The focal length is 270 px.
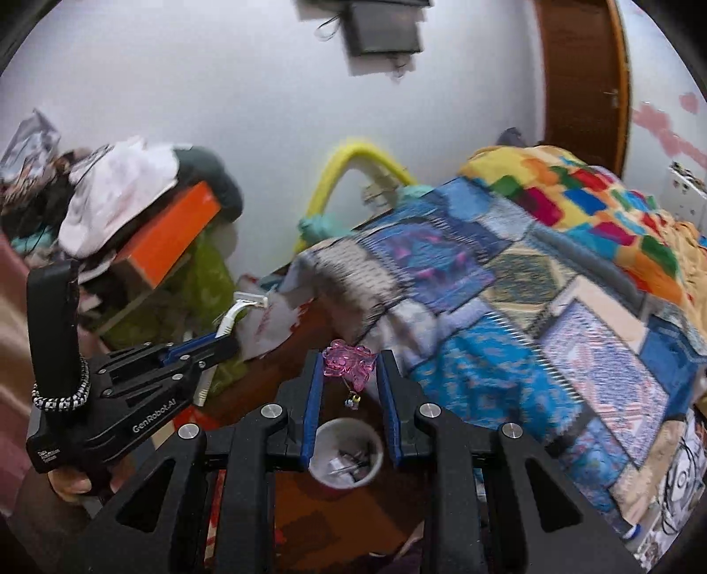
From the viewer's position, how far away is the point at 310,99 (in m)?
0.937

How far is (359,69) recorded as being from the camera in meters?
0.944

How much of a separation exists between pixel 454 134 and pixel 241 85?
1.338 metres

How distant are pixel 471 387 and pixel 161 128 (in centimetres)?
118.9

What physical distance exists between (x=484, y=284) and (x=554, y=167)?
66.4 cm

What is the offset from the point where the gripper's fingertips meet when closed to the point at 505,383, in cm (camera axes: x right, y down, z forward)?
(24.4, 10.3, 21.8)

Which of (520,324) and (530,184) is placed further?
(530,184)

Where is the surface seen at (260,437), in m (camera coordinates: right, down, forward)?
(-0.023, 0.040, 0.065)

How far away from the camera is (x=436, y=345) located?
43.4 centimetres

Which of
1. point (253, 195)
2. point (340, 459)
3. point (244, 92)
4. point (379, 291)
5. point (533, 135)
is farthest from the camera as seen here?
point (533, 135)

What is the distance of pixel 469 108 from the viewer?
1397 millimetres

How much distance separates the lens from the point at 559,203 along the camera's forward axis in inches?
23.72

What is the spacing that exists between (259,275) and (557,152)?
1521mm

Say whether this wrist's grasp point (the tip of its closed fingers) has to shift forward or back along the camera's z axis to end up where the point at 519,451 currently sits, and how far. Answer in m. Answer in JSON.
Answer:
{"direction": "back", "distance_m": 0.076}

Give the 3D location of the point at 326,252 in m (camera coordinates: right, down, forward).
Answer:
(-0.043, -0.091, 0.623)

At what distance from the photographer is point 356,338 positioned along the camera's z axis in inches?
19.89

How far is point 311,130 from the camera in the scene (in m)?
1.025

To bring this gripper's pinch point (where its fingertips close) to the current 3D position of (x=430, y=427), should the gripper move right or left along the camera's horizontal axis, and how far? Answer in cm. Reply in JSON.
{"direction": "right", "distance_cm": 2.4}

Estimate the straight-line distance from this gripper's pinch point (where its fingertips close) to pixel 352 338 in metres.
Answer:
0.402

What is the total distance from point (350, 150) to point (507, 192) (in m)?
0.735

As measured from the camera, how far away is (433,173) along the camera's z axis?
1.542 meters

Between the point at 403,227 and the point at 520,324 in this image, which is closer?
the point at 520,324

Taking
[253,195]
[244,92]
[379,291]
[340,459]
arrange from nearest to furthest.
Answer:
1. [379,291]
2. [340,459]
3. [244,92]
4. [253,195]

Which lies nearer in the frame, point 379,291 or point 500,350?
point 500,350

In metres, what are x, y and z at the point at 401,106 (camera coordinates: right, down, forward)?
(0.296, -0.976, 1.165)

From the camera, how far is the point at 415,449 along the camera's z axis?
2.54 inches

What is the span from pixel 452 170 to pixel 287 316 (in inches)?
57.19
